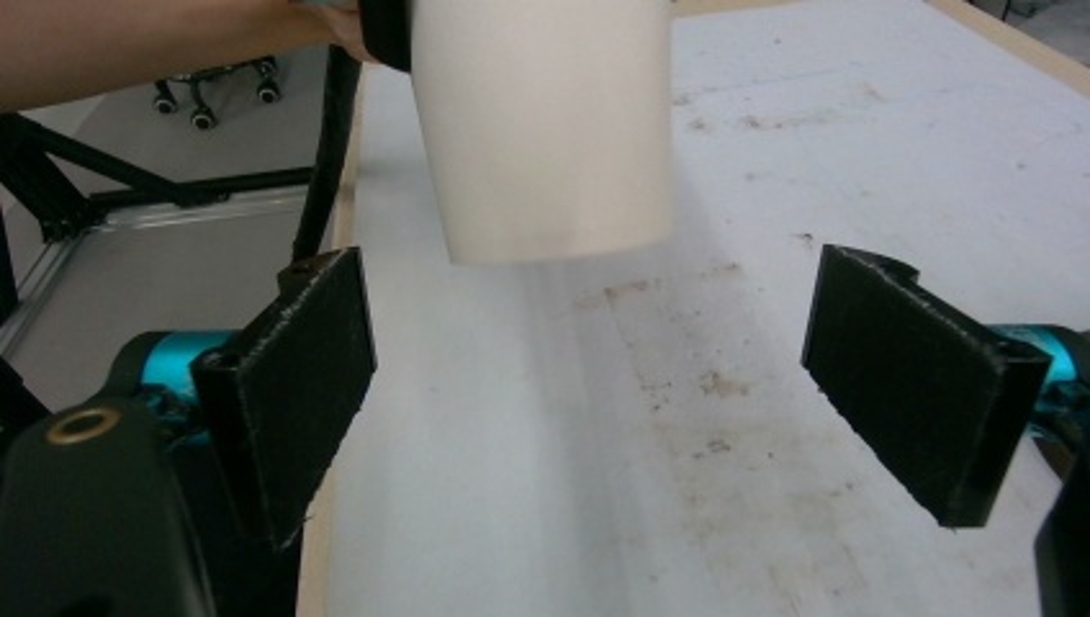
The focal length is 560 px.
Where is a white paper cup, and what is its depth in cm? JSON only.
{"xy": [538, 70], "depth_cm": 10.5}
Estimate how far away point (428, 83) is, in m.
0.115
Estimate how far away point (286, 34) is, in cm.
26.3
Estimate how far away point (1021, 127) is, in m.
0.366
